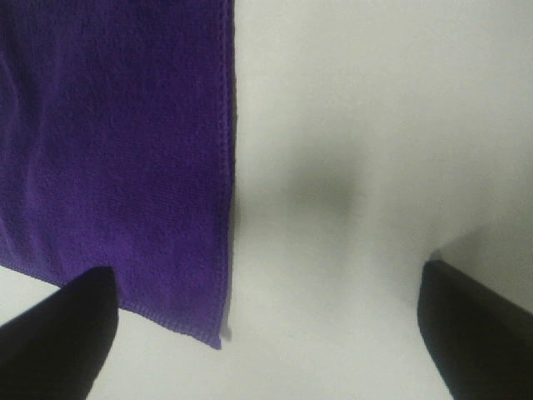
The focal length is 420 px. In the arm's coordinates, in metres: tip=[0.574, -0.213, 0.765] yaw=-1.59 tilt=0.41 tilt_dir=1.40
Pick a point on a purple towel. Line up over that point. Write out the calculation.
Purple towel: pixel (117, 154)
Where the gripper would land: (295, 256)
Offset right in the picture: about -0.075 m
Offset up in the picture: about 0.029 m
Picture right, in the arm's axes = (cos(yaw), sin(yaw)) = (cos(-1.59), sin(-1.59)) = (-0.019, -1.000)
Picture up, in the arm's axes = (-sin(yaw), cos(yaw)) = (1.000, -0.019)
Move = offset right * picture right + offset up * picture up = -0.075 * (-0.019, -1.000) + 0.029 * (1.000, -0.019) = (0.030, 0.074) m
Target = tip + move = (0.574, -0.213) + (0.030, 0.074) = (0.604, -0.139) m
Length of the move = sqrt(0.030^2 + 0.074^2) = 0.080 m
Already lined up (within 0.02 m)? 0.080 >= 0.02, so no
